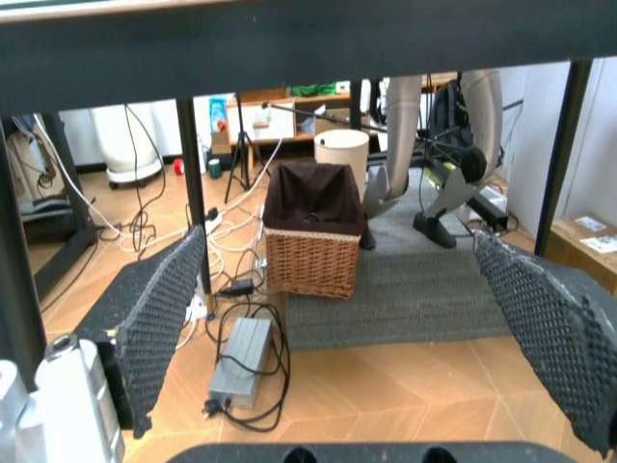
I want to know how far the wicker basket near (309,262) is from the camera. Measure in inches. 40.2 in
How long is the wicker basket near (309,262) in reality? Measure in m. 0.288 m
